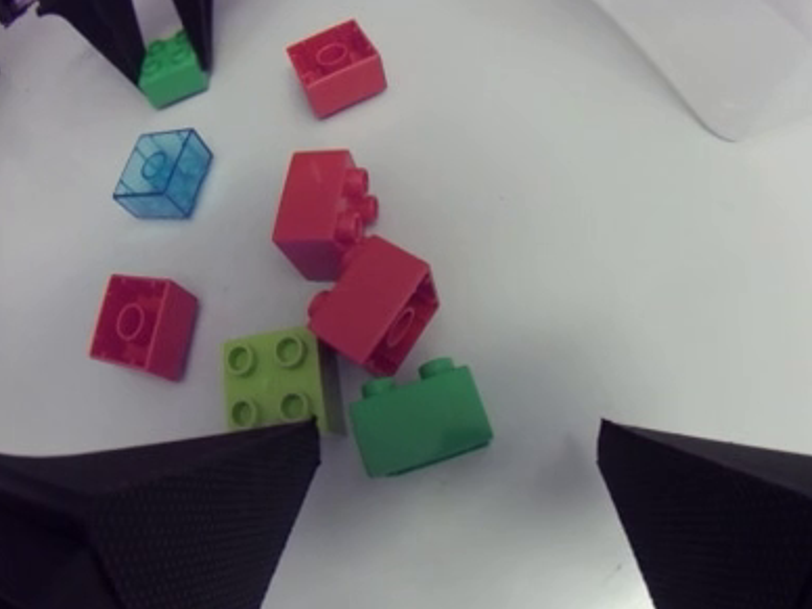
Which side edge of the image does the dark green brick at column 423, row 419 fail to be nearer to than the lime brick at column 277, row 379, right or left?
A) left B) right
A
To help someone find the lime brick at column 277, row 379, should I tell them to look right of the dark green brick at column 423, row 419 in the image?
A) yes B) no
B
